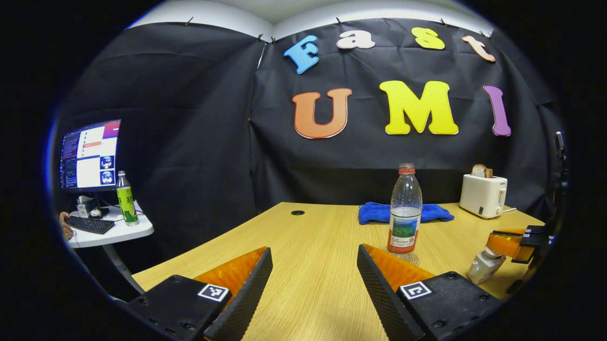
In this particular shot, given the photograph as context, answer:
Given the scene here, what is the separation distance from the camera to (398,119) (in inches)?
23.49

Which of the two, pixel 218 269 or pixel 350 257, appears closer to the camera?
pixel 218 269

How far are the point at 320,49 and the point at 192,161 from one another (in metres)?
0.970

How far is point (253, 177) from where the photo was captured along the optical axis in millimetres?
897

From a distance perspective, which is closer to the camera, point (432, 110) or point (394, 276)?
point (394, 276)

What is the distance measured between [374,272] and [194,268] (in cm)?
33.9

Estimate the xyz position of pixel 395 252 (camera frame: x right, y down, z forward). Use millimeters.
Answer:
(167, 171, 255)

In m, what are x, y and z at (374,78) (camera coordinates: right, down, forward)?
(0.311, -0.483, 0.647)

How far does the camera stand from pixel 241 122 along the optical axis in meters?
0.863

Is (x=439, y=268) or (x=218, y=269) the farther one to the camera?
(x=439, y=268)

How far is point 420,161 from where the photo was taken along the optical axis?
564 mm

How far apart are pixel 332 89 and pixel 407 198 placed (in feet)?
2.300

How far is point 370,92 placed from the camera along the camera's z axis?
0.657 metres

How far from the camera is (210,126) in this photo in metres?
0.731

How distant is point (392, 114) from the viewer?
608 mm

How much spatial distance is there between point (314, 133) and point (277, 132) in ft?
0.635

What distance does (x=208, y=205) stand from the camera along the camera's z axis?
2.311 feet

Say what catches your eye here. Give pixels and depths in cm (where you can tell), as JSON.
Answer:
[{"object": "table", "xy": [307, 239], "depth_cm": 39.5}, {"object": "water bottle", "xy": [404, 209]}]
